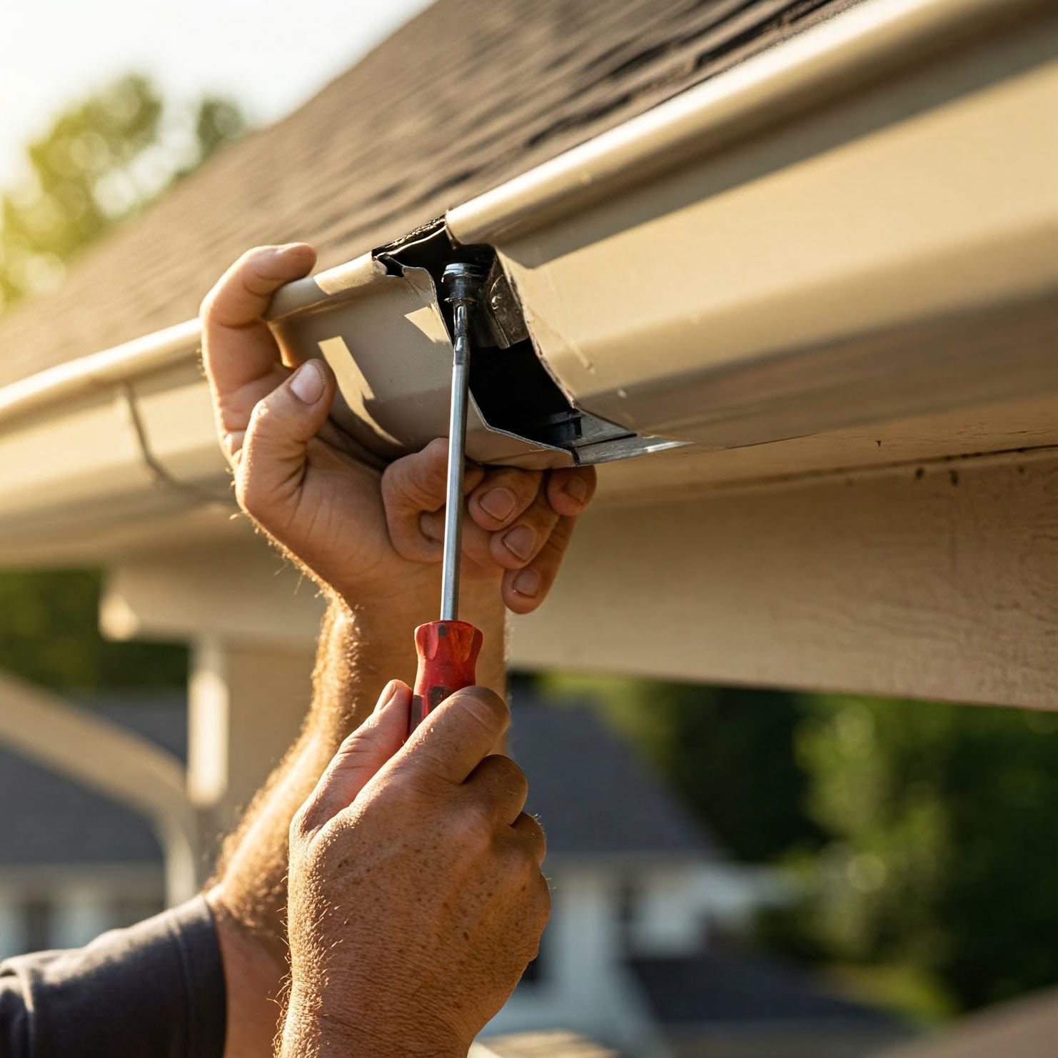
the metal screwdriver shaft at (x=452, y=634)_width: 0.7 cm
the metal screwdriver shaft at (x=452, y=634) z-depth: 82.0 cm
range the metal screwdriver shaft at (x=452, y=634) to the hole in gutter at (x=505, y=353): 14.3 cm
